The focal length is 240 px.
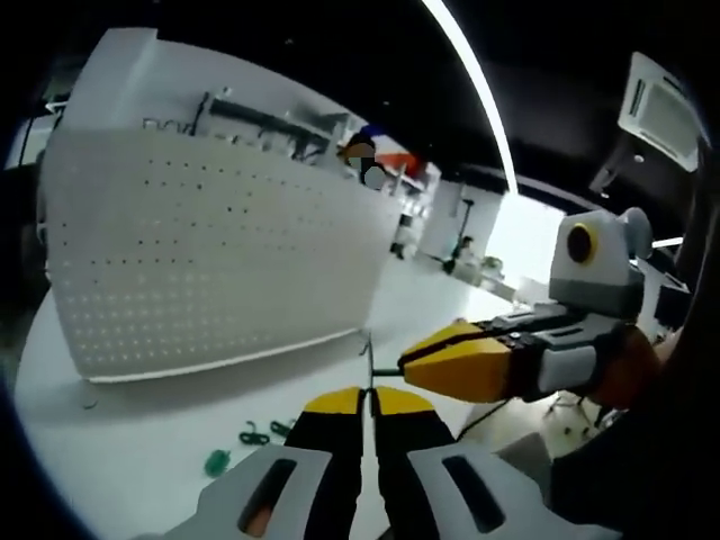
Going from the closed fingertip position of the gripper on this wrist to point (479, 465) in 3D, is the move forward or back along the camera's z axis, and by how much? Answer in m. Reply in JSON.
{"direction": "back", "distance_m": 0.081}

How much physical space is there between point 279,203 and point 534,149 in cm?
405.9

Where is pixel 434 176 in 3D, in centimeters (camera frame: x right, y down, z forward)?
(162.0, -225.7, 494.9)

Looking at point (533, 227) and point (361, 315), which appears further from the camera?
point (533, 227)

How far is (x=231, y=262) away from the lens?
0.324 metres

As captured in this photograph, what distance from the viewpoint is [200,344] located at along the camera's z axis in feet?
1.058

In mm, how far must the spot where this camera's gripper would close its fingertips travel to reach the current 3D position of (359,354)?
443

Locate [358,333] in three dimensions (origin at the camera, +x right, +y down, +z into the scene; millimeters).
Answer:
(-15, 161, 649)

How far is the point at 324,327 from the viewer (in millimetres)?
553

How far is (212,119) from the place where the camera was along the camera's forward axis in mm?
1733

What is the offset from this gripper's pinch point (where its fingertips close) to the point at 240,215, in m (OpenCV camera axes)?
(-0.176, -0.137, 0.183)

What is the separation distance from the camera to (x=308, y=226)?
0.410m

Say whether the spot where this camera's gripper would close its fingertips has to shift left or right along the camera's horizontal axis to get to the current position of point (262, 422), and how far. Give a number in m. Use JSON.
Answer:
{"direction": "left", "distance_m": 0.150}

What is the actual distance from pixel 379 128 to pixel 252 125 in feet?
7.606

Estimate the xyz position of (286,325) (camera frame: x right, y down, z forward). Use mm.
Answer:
(-156, 102, 460)

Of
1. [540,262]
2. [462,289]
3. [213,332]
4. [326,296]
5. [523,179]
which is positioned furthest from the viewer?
[540,262]

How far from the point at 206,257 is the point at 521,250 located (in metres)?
5.672

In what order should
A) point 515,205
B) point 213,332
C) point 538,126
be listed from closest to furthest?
1. point 213,332
2. point 538,126
3. point 515,205

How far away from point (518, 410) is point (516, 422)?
0.177 metres

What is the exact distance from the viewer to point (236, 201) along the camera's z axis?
0.294m

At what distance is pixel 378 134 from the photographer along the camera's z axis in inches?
147.26

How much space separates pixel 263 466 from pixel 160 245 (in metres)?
0.315

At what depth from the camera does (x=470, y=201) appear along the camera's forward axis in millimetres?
2063

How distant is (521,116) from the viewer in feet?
6.651

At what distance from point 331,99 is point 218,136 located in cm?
195.0

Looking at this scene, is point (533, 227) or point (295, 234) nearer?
point (295, 234)

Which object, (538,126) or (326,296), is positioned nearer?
(326,296)
